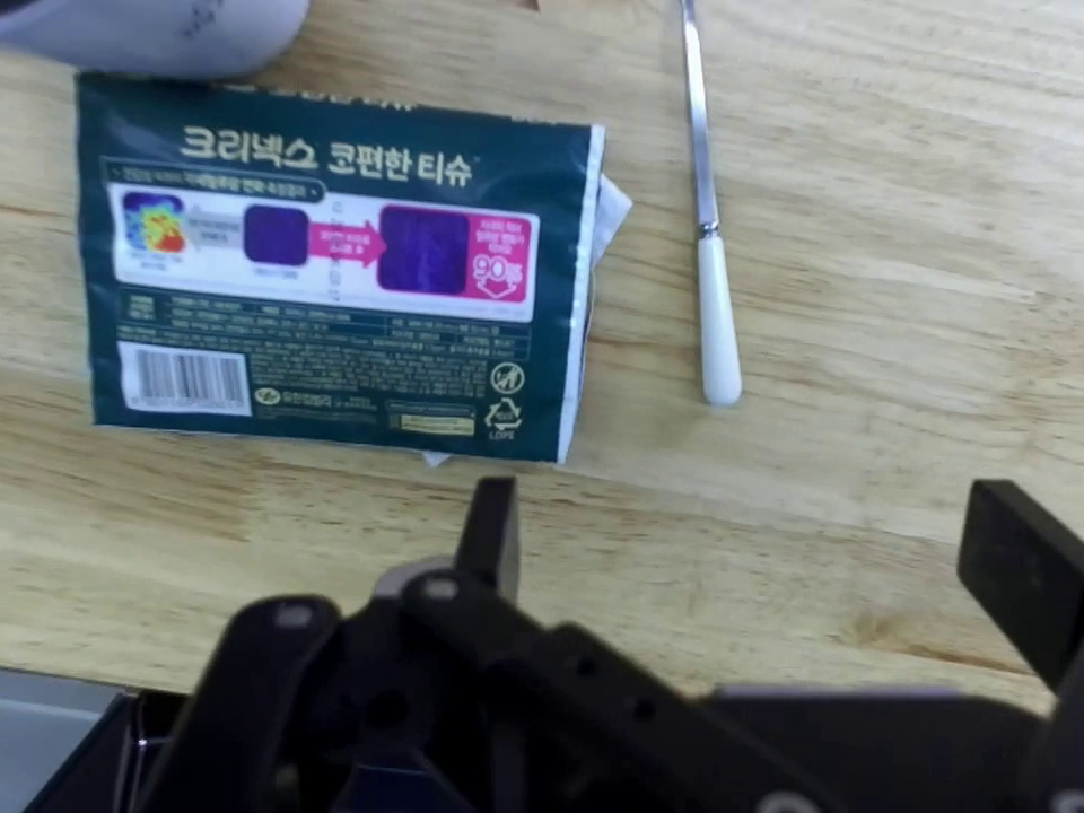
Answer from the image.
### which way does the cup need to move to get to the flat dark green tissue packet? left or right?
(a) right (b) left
a

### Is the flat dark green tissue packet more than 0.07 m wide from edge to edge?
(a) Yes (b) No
a

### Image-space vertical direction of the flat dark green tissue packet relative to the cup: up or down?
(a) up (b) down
b

